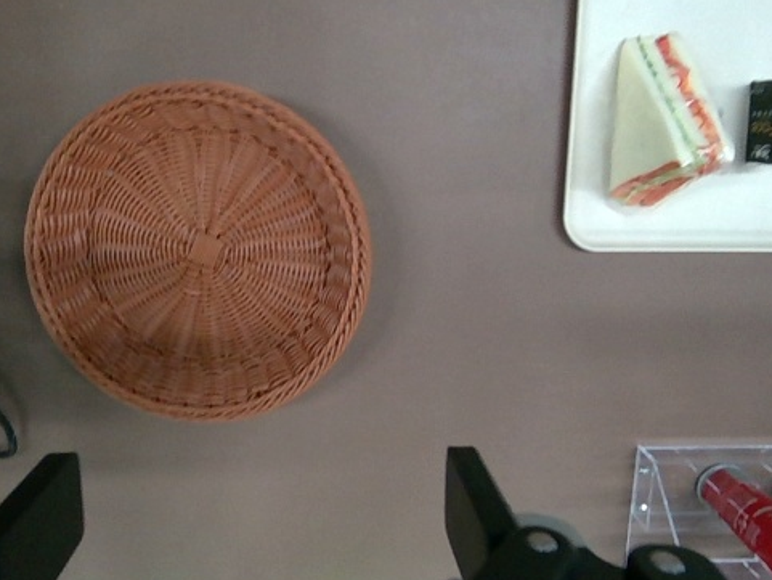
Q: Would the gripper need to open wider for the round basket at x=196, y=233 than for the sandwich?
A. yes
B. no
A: A. yes
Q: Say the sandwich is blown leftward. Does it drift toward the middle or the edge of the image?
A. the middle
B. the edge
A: A. the middle
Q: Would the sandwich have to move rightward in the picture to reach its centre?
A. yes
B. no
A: B. no
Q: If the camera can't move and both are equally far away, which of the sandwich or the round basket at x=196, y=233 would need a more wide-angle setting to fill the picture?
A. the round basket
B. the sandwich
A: A. the round basket
